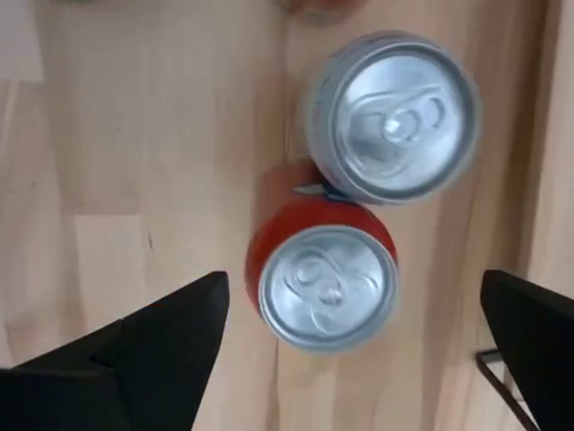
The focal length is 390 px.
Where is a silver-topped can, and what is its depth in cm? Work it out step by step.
Location: (391, 102)
Edge pixels: (330, 58), (452, 180)
Span in the image = √((452 − 330)² + (180 − 58)²) = 173 px
Real span ≈ 6.3 cm
Depth = focal length × real span / span in the image = 390 × 6.3 / 173 = 14.2 cm
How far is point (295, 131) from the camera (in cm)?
24.1
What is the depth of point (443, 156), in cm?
14.2
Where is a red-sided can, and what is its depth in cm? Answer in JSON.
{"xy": [322, 273], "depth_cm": 14.7}
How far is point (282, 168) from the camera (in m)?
0.246
